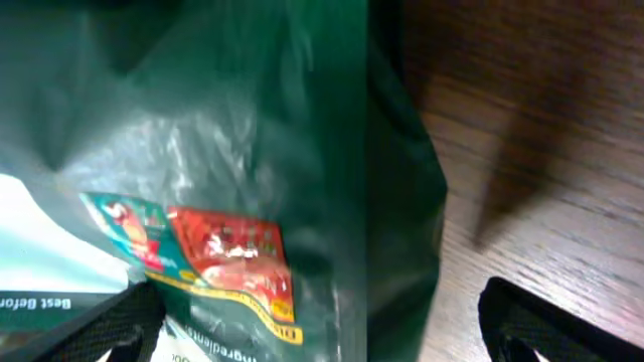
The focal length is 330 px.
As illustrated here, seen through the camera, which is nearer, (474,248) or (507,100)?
(507,100)

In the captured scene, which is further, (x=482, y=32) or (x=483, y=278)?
(x=483, y=278)

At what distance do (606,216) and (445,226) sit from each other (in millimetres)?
40

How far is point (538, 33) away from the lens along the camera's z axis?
0.074 meters

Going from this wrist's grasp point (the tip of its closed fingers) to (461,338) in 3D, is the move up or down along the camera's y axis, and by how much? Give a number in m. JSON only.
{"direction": "down", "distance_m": 0.023}

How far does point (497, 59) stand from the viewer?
0.079m

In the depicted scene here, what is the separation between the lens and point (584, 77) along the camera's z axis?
74 millimetres

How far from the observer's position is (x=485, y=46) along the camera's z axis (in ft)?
0.259

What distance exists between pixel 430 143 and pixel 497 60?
0.026 metres

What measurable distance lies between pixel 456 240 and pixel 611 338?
45 millimetres

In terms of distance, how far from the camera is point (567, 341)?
0.064m

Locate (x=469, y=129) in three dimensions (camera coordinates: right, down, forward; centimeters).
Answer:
(4.0, -1.4, 8.8)

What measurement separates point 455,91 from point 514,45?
0.053 ft

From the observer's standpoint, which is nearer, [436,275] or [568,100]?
[568,100]

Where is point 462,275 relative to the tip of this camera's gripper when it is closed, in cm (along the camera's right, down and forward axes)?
(4.7, -0.3, 1.2)

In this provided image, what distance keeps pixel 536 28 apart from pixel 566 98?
0.018 meters

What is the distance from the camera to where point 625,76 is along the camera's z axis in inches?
2.80

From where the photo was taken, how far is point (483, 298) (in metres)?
0.095

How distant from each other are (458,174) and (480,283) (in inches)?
1.54

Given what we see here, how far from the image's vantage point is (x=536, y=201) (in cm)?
8.9

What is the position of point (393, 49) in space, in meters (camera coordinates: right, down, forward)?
(0.018, -0.034, 0.085)

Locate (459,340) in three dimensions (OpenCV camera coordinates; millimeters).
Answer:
(50, 58, 119)

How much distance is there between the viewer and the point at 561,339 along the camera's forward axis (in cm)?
6.5

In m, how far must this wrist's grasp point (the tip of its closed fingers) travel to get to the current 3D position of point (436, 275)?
0.042
